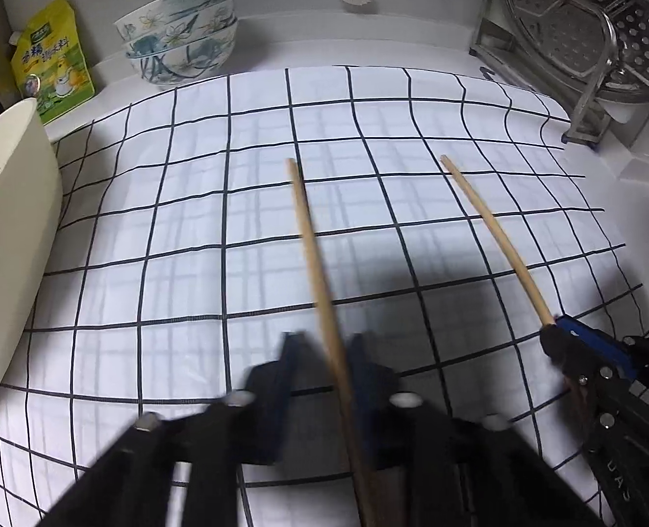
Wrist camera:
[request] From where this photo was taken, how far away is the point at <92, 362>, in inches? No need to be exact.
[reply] 5
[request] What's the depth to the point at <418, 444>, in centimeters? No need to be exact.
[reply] 6
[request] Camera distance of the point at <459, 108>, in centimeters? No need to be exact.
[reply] 21
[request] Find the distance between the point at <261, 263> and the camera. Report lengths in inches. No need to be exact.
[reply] 6
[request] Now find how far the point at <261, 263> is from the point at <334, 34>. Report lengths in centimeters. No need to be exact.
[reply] 34
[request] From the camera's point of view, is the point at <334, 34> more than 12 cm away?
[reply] Yes
